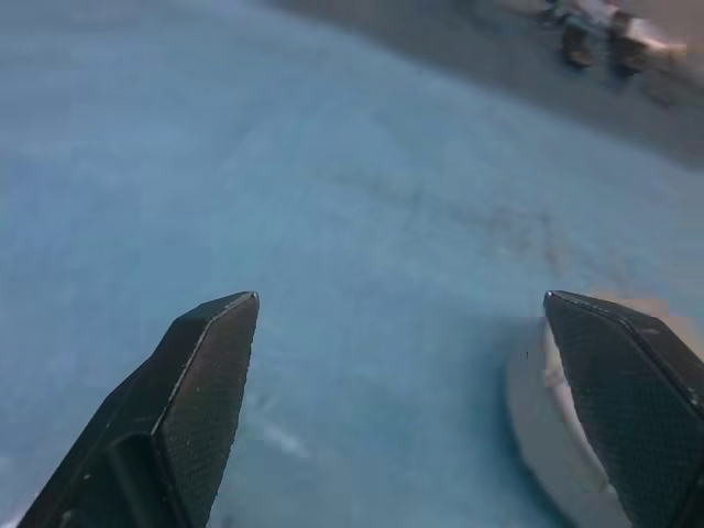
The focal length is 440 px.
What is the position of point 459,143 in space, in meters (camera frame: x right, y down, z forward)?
(0.080, -0.096, 0.328)

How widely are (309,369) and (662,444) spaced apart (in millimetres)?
122

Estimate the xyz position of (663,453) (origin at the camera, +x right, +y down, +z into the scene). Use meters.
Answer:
(0.047, 0.028, 0.065)

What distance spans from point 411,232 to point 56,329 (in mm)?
170

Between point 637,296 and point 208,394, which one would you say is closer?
point 208,394

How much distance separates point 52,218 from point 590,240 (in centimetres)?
30.5

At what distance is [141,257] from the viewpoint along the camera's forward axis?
18.1 centimetres

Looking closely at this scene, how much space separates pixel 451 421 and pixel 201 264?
0.404ft

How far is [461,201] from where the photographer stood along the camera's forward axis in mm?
274

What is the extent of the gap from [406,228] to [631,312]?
0.166 metres

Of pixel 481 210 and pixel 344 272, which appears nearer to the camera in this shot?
pixel 344 272

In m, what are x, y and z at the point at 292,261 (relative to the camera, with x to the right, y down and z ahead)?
(-0.029, -0.004, 0.203)

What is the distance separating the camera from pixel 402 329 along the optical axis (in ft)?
0.636

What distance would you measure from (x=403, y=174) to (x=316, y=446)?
0.183m

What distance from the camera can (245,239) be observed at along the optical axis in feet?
0.669

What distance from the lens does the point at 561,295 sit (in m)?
0.100

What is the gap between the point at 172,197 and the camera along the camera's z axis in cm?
20.9

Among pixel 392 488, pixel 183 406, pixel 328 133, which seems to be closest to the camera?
pixel 183 406

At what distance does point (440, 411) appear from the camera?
0.172m

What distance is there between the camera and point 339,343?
0.180 meters

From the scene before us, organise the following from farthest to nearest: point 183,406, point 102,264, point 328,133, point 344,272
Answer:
point 328,133
point 344,272
point 102,264
point 183,406

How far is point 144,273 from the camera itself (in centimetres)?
17.7

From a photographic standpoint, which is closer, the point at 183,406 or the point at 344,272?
the point at 183,406
